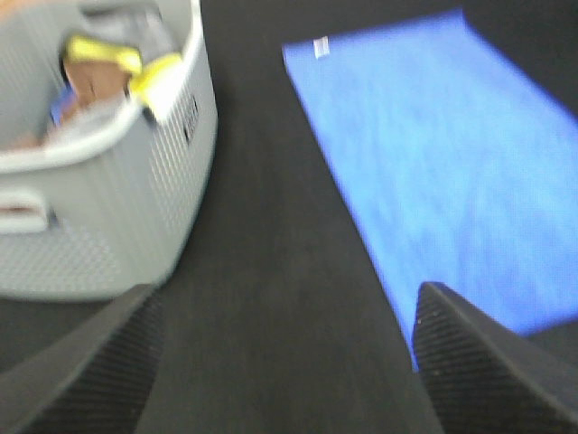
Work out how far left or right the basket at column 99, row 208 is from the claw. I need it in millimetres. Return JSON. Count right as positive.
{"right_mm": -148}
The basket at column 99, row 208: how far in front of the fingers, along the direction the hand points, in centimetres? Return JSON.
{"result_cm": 23.5}
